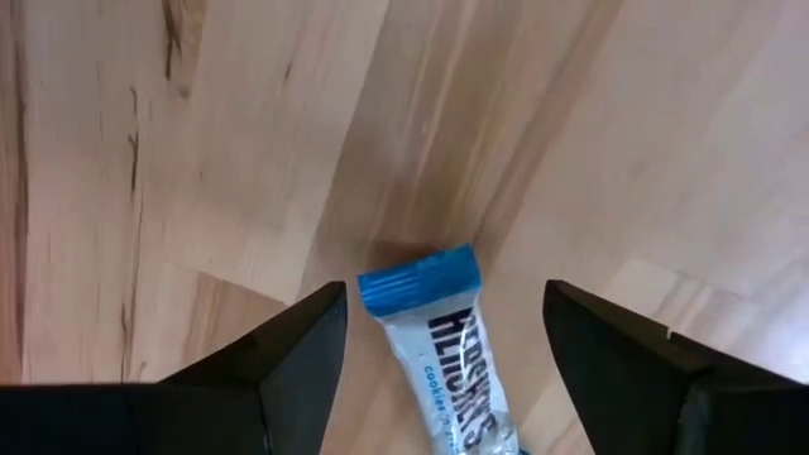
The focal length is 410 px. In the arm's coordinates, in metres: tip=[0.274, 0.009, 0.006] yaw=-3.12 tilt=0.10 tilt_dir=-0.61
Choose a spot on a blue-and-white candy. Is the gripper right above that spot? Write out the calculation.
Blue-and-white candy: at (441, 344)
Where the gripper would land: (452, 285)
Gap right in the image ≈ -0.002 m
Gap up in the image ≈ -0.016 m
Image right, in the arm's axes = (cos(yaw), sin(yaw)) = (cos(-3.12), sin(-3.12)) = (-1.000, -0.022)
Image up, in the arm's axes = (-sin(yaw), cos(yaw)) = (0.022, -1.000)
Move = gap right × image right + gap up × image up = -0.002 × (-1.000, -0.022) + (-0.016) × (0.022, -1.000) = (0.002, 0.016) m
New position = tip + move = (0.274, 0.009) + (0.002, 0.016) = (0.276, 0.025) m
Distance to move = √(0.002² + 0.016²) = 0.016 m
Lined up (within 0.02 m)? 0.016 < 0.02, so yes
